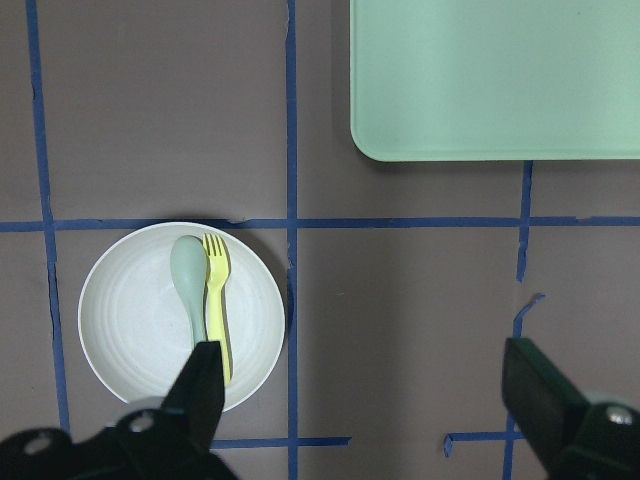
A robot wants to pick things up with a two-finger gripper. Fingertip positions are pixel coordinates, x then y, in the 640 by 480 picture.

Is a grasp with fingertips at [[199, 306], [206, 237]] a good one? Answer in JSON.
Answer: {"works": false, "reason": "too_narrow"}

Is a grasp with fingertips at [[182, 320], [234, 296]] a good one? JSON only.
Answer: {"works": true}

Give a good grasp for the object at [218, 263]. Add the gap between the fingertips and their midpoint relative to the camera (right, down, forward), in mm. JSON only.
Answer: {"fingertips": [[160, 304], [245, 303]], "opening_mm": 86, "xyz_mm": [-127, 67, 478]}

